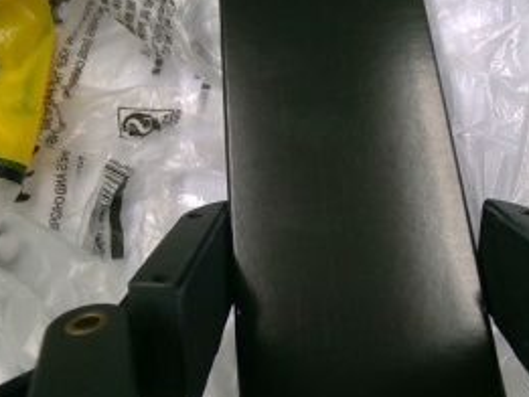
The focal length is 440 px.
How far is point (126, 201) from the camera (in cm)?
14.9
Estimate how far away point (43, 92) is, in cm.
15.1
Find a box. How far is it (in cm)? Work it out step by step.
Location: (345, 189)
Endpoints: (229, 199), (460, 187)
Span in the image = sqrt((460 - 229)**2 + (199 - 187)**2) = 231 px
Real span ~ 4.2 cm
Depth = focal length * real span / span in the image = 440 * 4.2 / 231 = 8.0 cm
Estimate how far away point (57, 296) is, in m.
0.121
